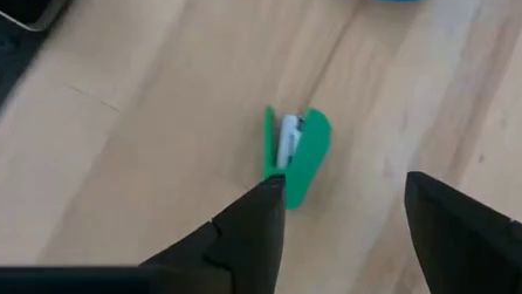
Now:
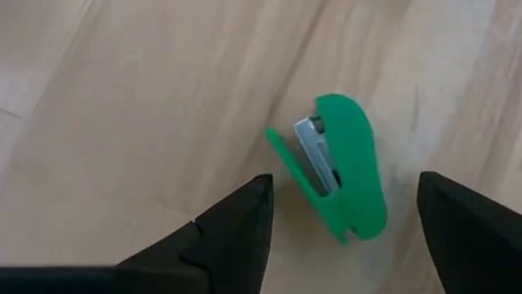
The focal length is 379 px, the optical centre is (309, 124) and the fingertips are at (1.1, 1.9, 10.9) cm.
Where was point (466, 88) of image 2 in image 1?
[441, 104]
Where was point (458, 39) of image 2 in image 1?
[436, 68]
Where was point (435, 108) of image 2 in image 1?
[419, 117]
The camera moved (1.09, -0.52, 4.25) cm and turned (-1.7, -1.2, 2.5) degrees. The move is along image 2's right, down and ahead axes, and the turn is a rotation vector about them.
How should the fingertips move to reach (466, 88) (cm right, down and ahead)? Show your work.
Match in image 1: (441, 104)
Lens distortion: small
With the camera's turn undone = (441, 104) rotated by (1.7, 1.2, -2.5) degrees = (449, 87)
Disparity in x = 449 - 466 = -17 px
Pixels from centre = 449 - 309 = 140 px
Depth = (focal length * move right - pixels from centre * move ahead) / disparity = (379 * 1.09 - 140 * 4.25) / (-17) = (413.11 - 595) / (-17) = -181.89 / (-17) = 10.7 cm
Right of the camera = (x - centre x) * depth / focal length = (466 - 309) * 10.7 / 379 = 4.4 cm
Down from the camera = (y - centre y) * depth / focal length = (88 - 124) * 10.7 / 379 = -1.0 cm
From the fingertips = (right, down, depth) - fingertips = (4.4, -1.0, 10.7) - (1.1, 1.9, 10.9) = (3.3, -2.9, -0.2) cm
Between the fingers? no
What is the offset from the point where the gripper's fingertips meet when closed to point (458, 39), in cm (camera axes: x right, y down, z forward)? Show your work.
Match in image 1: (436, 68)
Lens distortion: small
With the camera's turn undone = (436, 68) rotated by (1.7, 1.2, -2.5) degrees = (443, 50)
Disparity in x = 443 - 458 = -15 px
Pixels from centre = 443 - 309 = 134 px
Depth = (focal length * move right - pixels from centre * move ahead) / disparity = (379 * 1.09 - 134 * 4.25) / (-15) = (413.11 - 569.5) / (-15) = -156.39 / (-15) = 10.4 cm
Right of the camera = (x - centre x) * depth / focal length = (458 - 309) * 10.4 / 379 = 4.1 cm
Down from the camera = (y - centre y) * depth / focal length = (39 - 124) * 10.4 / 379 = -2.3 cm
From the fingertips = (right, down, depth) - fingertips = (4.1, -2.3, 10.4) - (1.1, 1.9, 10.9) = (3.0, -4.2, -0.5) cm
Between the fingers? no
